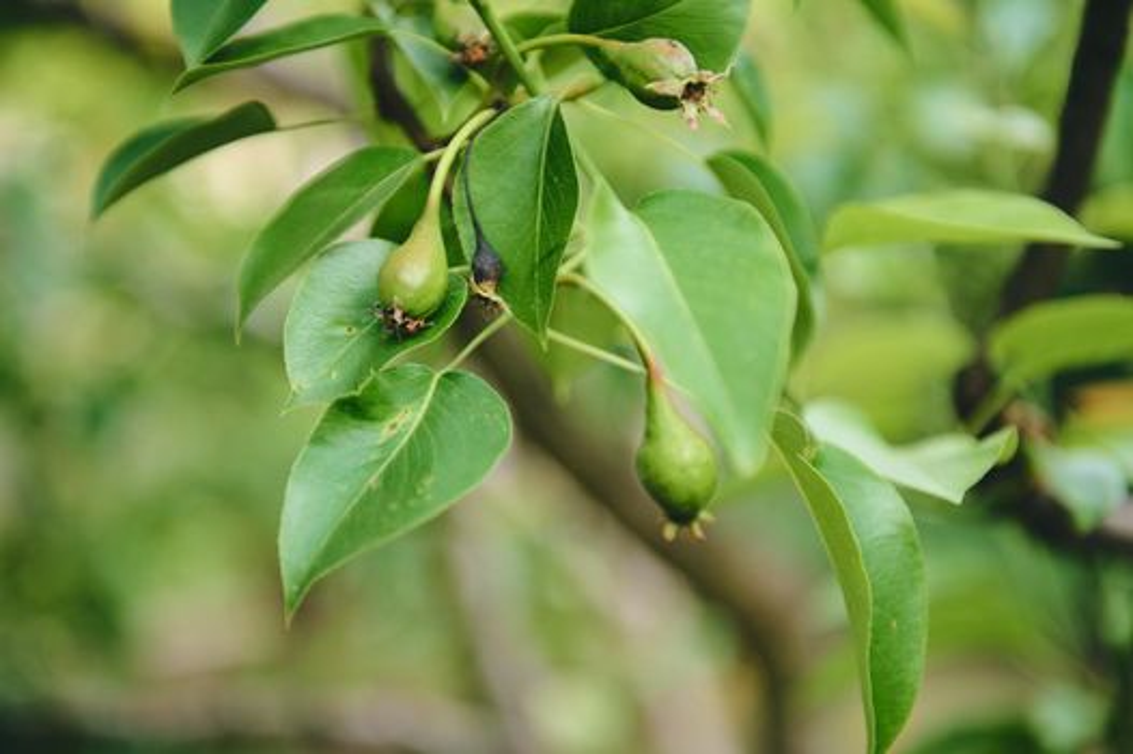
the small unripe pear located at (675, 459) observed depth (centimeters): 37.2
Euclidean distance the green leaf located at (703, 302) to the small unripe pear located at (675, 459) (centimeters): 5.7
the green leaf located at (703, 302) z distance from camera (centimeters): 32.3
depth at the spot at pixel (649, 29) (centimeters): 37.4
the spot at pixel (446, 466) distance from the spot at pixel (686, 481) (centimeters): 5.8
